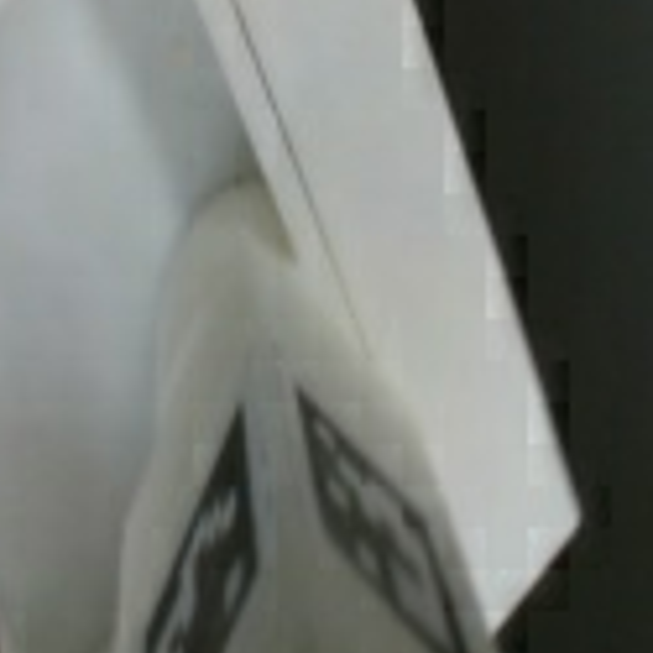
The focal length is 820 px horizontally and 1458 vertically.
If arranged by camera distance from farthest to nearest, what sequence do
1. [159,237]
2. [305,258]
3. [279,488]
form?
[159,237] → [305,258] → [279,488]

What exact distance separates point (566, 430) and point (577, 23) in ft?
0.149

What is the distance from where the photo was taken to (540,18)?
14.9 cm

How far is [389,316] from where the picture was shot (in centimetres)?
12.4

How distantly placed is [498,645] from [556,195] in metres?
0.054

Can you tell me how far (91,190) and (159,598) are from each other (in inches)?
2.43

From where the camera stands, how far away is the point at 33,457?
144 mm

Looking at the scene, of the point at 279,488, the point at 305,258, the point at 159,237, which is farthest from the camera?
the point at 159,237

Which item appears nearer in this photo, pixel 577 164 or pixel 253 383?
pixel 253 383

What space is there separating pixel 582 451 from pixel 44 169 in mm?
107

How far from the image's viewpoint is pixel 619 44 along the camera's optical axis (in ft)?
0.503

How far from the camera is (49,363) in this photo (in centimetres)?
14.1

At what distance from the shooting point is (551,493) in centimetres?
13.6

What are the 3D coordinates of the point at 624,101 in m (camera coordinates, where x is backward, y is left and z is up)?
(-0.156, -0.055, 0.024)

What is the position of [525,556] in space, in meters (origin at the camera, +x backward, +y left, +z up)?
(-0.137, -0.032, -0.021)

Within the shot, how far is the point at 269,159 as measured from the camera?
0.116 m

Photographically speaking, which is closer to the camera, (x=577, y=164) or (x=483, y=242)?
(x=483, y=242)

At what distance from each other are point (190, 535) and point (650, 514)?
4.67 inches

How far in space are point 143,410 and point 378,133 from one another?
2.15 inches

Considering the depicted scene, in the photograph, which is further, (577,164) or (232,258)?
(577,164)

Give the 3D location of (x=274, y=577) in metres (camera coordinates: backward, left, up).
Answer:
(-0.074, 0.005, -0.012)

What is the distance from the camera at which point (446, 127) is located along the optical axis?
120 millimetres

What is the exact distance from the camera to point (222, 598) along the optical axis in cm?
7.8
